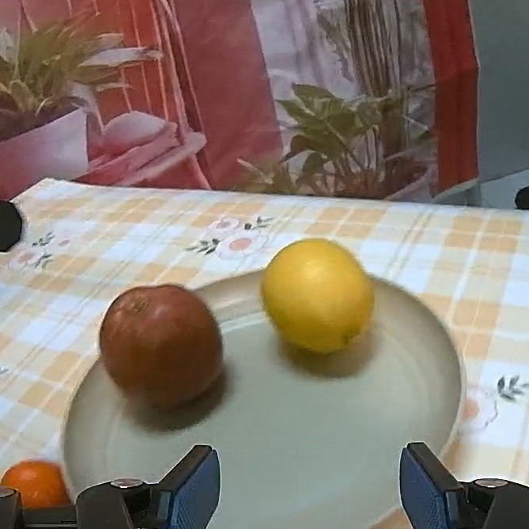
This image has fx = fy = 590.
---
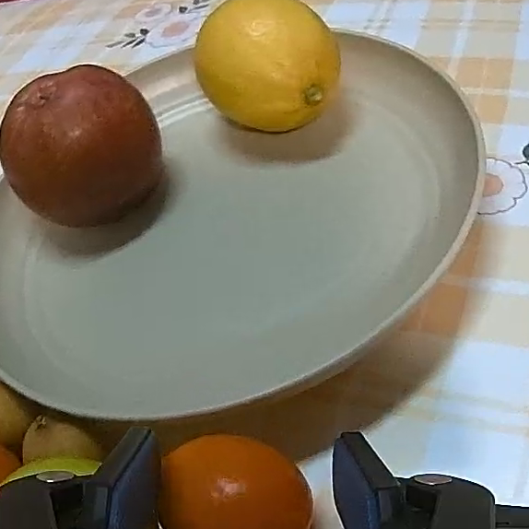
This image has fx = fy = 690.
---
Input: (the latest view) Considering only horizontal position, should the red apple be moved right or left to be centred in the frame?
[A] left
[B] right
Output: [B]
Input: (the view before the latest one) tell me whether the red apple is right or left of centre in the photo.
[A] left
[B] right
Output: [A]
